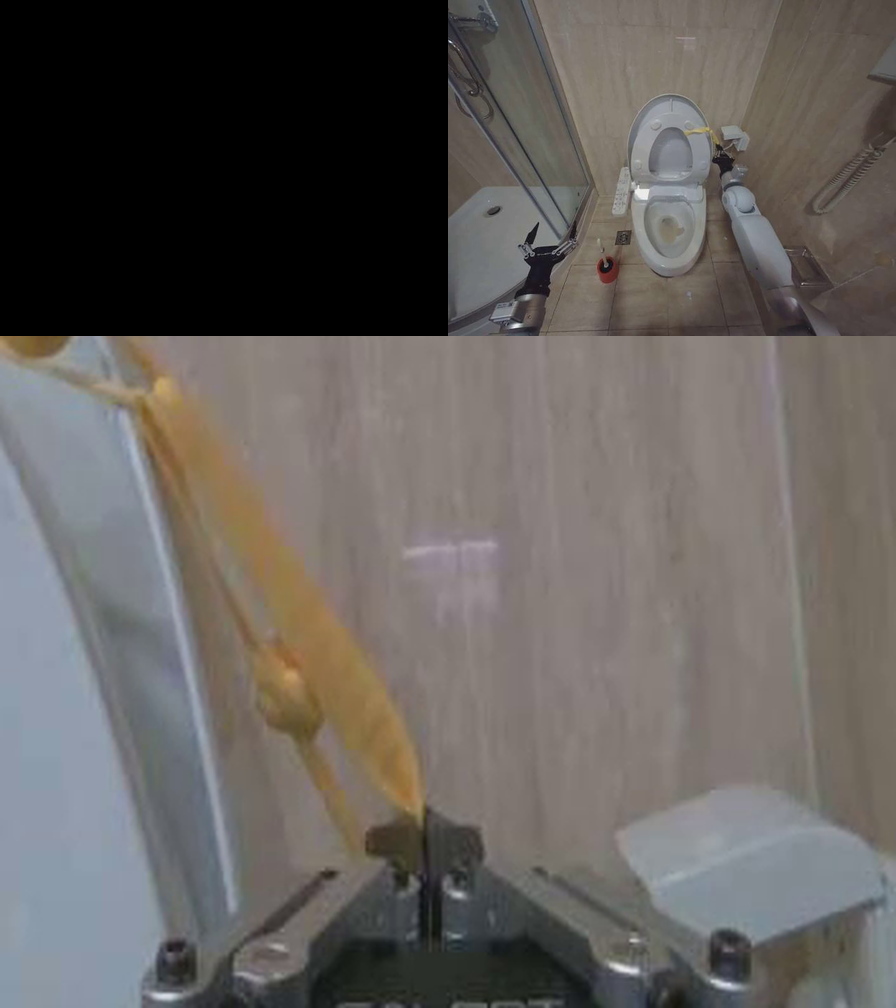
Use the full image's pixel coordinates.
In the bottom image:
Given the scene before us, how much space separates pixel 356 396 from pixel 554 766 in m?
0.235

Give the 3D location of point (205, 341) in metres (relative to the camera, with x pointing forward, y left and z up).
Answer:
(0.552, 0.168, 0.172)

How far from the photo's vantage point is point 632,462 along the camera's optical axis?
22.33 inches

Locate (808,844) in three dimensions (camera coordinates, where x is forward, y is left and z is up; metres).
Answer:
(0.404, -0.170, -0.060)

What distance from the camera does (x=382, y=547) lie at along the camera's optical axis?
0.566 metres

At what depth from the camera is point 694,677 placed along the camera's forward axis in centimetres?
57.4

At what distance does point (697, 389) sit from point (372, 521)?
232 millimetres

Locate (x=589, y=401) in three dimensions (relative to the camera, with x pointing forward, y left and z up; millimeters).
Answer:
(565, -98, 141)

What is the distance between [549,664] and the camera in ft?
1.881

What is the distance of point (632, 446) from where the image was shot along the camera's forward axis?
0.567 meters

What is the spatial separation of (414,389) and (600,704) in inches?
8.12

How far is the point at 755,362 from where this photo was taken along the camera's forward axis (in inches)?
22.24

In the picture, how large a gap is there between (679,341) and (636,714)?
19.3 cm

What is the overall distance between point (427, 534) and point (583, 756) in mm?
156

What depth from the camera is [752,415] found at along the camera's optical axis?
0.566 m

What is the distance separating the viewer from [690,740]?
57.5cm

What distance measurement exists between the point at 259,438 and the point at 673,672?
0.309m

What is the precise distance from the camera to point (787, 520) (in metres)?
0.567
